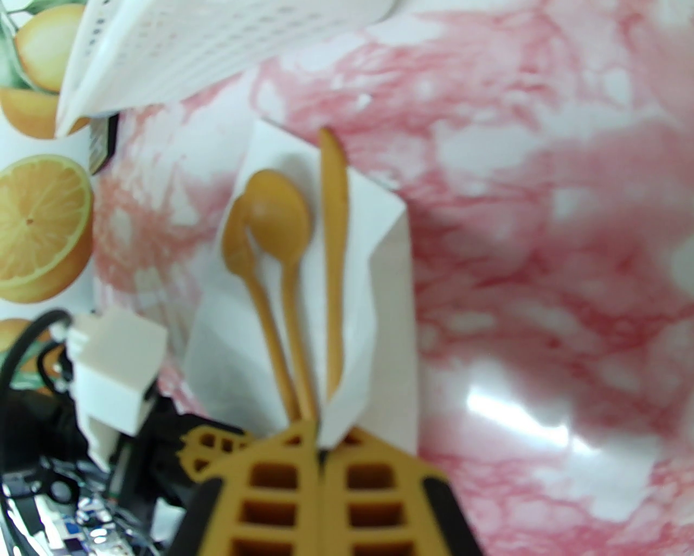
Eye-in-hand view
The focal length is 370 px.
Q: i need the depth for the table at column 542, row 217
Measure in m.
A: 0.098 m
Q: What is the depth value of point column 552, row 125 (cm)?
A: 9.2 cm
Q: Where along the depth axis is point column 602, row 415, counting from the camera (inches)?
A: 3.2 in
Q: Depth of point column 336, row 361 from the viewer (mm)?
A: 155 mm
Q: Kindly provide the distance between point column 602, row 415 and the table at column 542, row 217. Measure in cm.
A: 7.1 cm
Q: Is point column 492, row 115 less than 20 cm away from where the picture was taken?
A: yes
